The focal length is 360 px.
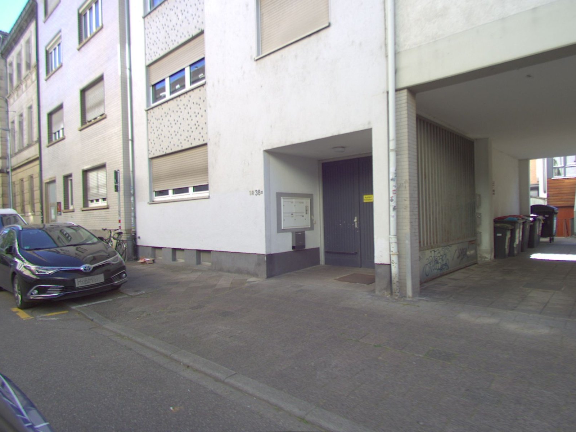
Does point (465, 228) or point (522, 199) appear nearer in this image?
point (465, 228)

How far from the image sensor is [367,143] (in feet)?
23.9

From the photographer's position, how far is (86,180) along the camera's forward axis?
14546mm

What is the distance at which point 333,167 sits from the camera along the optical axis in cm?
878

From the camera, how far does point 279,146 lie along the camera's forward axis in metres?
7.42

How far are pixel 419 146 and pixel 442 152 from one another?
1580 millimetres

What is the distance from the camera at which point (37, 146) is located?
65.0 feet

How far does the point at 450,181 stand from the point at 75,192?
14.2 m

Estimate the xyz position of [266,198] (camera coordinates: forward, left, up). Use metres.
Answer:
(7.73, 0.46, 0.38)

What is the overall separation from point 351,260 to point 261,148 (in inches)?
131

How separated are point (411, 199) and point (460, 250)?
10.0 feet

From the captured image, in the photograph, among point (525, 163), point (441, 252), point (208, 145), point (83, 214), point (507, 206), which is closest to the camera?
point (441, 252)

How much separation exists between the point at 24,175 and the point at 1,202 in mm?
4568

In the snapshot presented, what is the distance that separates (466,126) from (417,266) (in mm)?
4254

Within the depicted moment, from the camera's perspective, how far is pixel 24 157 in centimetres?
2177

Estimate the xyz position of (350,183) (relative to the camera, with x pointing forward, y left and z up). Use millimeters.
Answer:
(8599, -1511, 754)

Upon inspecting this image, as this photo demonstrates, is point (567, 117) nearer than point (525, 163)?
Yes

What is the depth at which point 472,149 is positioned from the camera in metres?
8.51

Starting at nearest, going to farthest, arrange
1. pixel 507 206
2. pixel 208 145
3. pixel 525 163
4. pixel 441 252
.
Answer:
pixel 441 252 → pixel 208 145 → pixel 507 206 → pixel 525 163

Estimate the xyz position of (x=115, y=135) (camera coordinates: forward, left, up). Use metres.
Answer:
(12.19, 5.77, 2.61)

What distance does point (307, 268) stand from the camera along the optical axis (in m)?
8.62

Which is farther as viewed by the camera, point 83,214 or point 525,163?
point 83,214

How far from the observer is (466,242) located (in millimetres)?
8033
